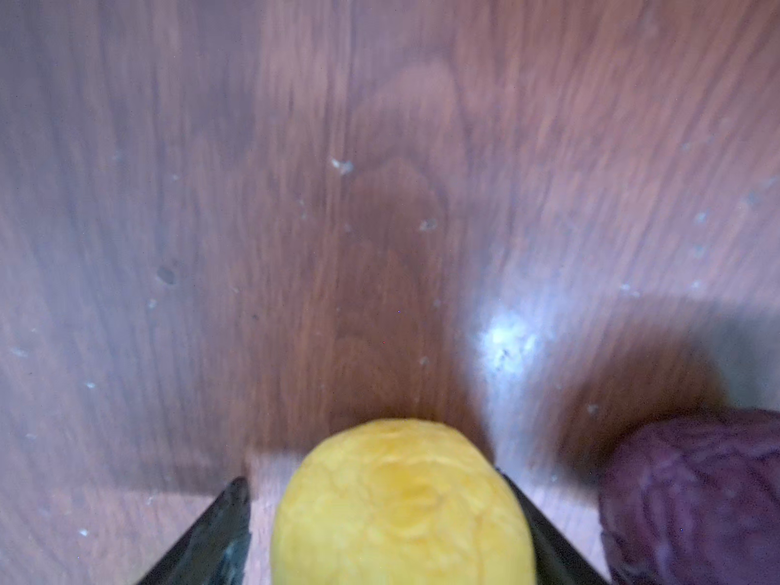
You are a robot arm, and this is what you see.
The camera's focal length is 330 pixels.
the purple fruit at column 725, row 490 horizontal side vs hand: right
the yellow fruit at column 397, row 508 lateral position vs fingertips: 5 millimeters right
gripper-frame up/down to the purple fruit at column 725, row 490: 27 millimeters up
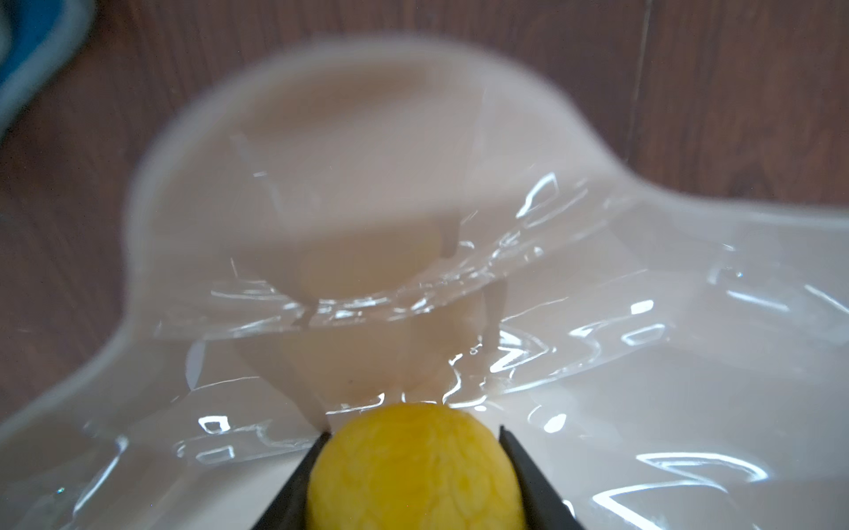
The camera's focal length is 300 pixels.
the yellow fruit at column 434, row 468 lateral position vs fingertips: 5 millimeters right
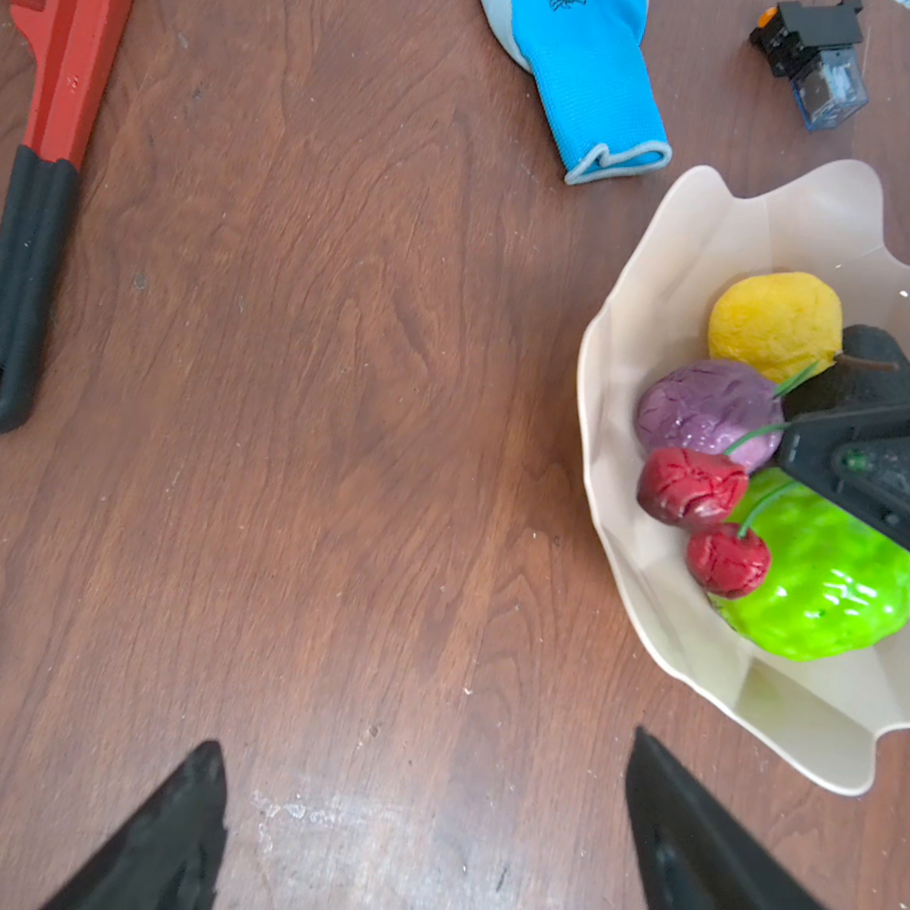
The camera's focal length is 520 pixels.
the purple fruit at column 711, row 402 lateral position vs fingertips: 123 millimeters right
